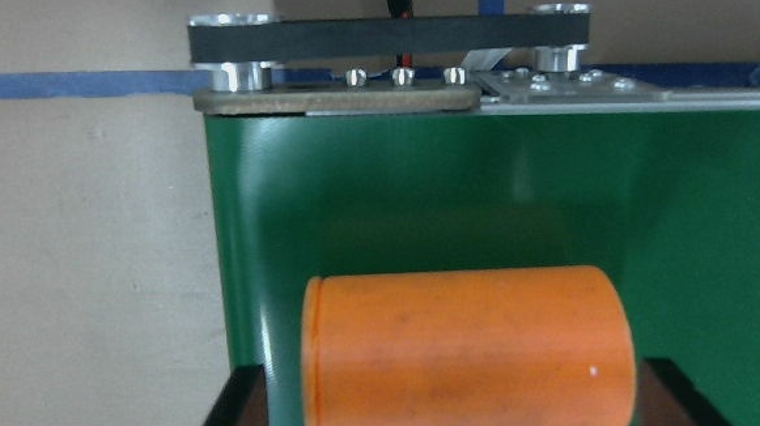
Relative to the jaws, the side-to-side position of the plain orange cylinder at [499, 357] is 1.3 cm to the right.
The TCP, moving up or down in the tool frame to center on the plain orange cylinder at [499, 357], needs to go 0.7 cm up.
